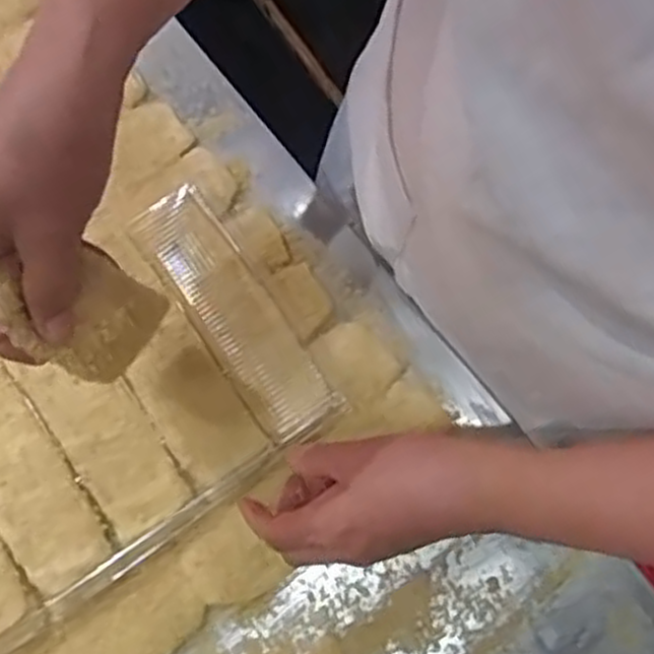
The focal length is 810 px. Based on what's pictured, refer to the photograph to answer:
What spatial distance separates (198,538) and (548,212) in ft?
1.12

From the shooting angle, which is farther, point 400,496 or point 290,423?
point 290,423

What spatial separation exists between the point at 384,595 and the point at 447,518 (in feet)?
0.48

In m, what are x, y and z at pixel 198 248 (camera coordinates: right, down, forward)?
(-0.094, -0.058, 0.589)

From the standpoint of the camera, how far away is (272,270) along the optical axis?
23.62 inches

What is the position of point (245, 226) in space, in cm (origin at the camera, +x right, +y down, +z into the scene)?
(-6.1, -7.5, 60.1)

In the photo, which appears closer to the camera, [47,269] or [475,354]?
[47,269]

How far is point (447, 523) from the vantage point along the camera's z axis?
45.4 centimetres

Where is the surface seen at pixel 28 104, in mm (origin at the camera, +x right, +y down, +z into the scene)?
(-114, -86, 304)

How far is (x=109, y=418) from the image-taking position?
0.55 meters

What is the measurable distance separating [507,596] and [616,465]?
0.658 feet

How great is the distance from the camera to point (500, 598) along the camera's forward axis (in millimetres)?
570

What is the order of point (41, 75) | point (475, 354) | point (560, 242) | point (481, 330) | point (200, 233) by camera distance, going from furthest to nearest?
1. point (200, 233)
2. point (475, 354)
3. point (481, 330)
4. point (560, 242)
5. point (41, 75)

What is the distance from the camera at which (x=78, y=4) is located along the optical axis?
0.31 metres

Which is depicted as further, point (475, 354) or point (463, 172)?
point (475, 354)

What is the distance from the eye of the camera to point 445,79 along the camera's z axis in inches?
14.77

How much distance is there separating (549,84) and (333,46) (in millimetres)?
1163

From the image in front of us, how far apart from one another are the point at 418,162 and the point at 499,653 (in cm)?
34.4

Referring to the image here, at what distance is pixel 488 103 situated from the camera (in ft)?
1.11

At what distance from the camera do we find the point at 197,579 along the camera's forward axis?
0.55m

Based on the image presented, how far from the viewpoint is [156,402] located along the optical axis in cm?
54.6

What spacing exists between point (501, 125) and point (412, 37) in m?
0.11

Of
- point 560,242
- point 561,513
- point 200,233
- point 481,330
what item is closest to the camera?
point 560,242
